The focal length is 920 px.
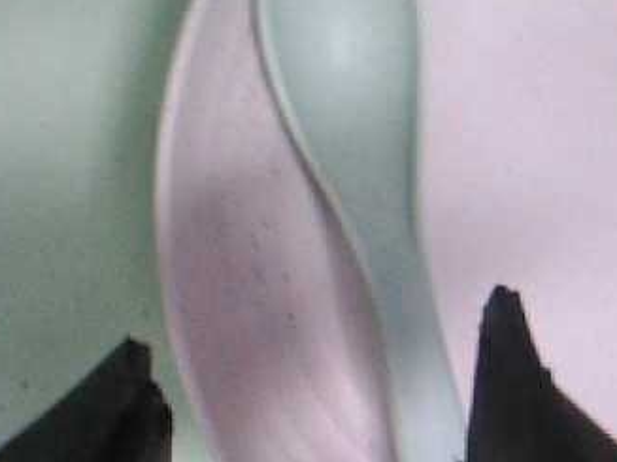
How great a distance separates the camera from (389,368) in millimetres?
212

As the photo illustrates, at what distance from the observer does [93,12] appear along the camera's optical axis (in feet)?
0.615

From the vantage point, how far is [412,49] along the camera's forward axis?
21.7 centimetres

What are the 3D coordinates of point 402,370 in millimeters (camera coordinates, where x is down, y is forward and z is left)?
(32, 212, -22)

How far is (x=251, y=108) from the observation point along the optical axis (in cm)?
20.1

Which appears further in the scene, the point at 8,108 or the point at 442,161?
the point at 442,161

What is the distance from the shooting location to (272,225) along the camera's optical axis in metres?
0.203

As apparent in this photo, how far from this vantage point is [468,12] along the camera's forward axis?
223mm

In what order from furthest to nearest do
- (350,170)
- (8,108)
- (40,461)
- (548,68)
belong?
(548,68)
(350,170)
(8,108)
(40,461)

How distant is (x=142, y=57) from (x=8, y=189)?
0.038 meters

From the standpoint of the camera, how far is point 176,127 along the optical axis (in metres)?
0.179

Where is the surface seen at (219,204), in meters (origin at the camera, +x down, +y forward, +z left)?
(-0.006, 0.198, 0.019)

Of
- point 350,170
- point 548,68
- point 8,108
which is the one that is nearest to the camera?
point 8,108

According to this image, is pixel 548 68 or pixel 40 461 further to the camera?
pixel 548 68

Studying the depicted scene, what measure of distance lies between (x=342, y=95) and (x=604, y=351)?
3.90 inches

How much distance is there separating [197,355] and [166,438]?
0.173ft

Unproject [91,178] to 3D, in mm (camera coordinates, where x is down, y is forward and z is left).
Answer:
(-11, 188, 44)

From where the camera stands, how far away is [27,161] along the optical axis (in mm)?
183

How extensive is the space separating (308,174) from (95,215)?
48 mm

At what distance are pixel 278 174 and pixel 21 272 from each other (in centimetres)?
5.7

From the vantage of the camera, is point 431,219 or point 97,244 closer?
point 97,244

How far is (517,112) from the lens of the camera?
9.03 inches

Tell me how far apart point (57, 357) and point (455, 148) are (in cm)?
10.3
